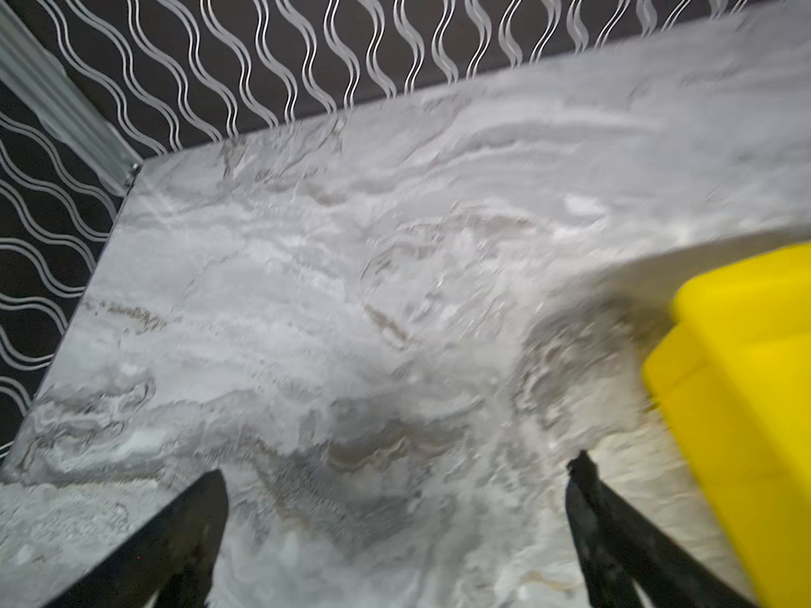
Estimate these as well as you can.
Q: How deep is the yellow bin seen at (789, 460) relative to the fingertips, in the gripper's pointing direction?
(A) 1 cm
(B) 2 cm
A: B
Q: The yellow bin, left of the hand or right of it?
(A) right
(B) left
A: A
